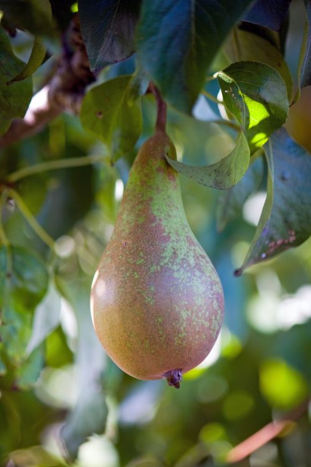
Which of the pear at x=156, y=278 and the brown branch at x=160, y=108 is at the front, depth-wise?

pear

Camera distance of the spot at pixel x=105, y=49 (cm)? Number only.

37.0

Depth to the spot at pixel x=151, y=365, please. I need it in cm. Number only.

36.4

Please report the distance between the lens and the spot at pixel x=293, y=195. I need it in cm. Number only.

41.7

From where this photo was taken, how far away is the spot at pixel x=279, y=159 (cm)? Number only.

42.7

